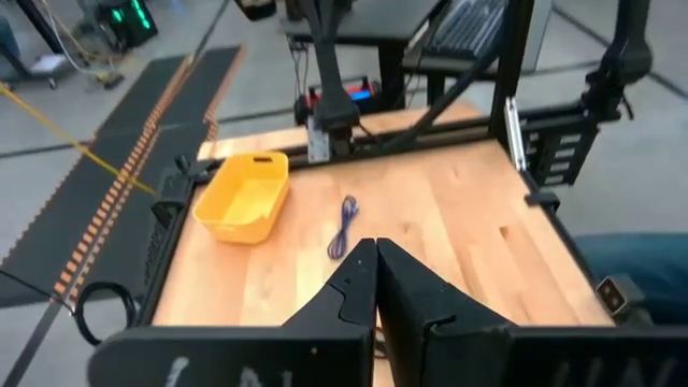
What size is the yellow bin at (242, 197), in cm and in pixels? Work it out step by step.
Actual size ≈ 21.8 cm
Opposite edges: (220, 241), (270, 151)
Apparent size = √((270 - 220)² + (241 - 151)²) = 103 px
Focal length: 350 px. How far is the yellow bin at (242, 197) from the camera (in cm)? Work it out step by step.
Depth = focal length × actual size / apparent size = 350 × 21.8 / 103 = 74.1 cm
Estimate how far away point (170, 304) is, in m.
0.61
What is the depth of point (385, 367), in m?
0.49
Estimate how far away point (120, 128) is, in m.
2.73
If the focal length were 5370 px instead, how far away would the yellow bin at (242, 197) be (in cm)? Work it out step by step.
Depth = focal length × actual size / apparent size = 5370 × 21.8 / 103 = 1136.6 cm
